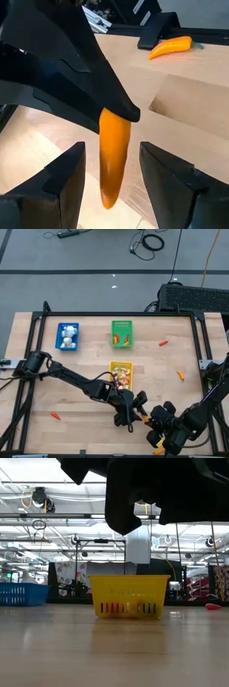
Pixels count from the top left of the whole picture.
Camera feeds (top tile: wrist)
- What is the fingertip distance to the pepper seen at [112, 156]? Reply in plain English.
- The separation between the fingertips and the pepper seen at [112, 156] measures 1.0 cm.
